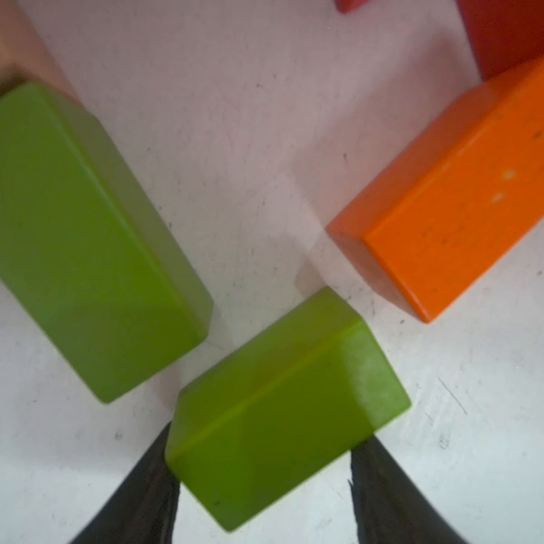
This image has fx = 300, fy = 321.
Question: how far to the small green block @ (287,409) from gripper tips in each direction
Answer: 0.006 m right, then 0.022 m up, then 0.007 m back.

